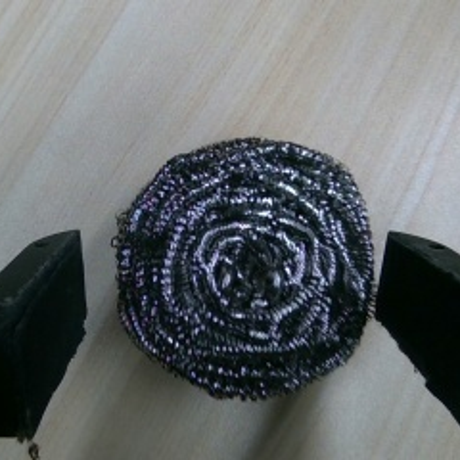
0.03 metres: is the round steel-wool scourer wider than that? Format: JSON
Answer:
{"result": true}
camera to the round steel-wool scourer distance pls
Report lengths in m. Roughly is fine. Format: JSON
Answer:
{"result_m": 0.09}
